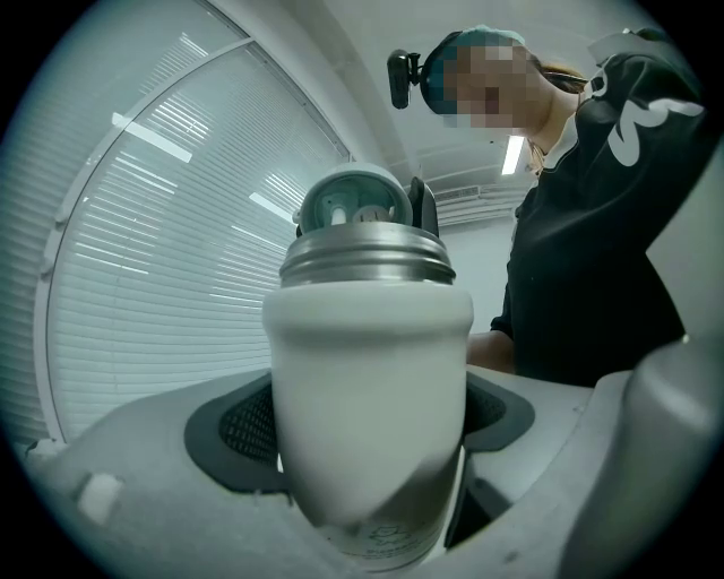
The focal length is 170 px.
The point at <301, 144> or the point at <511, 198>, which one's closer?
(A) the point at <301, 144>
(B) the point at <511, 198>

A

Estimate the camera's range to the point at <285, 186>.
(A) 1.2 m
(B) 0.6 m

B

Who is nearer to the camera, the point at <267, 219> or the point at <484, 274>?
(A) the point at <267, 219>
(B) the point at <484, 274>

A

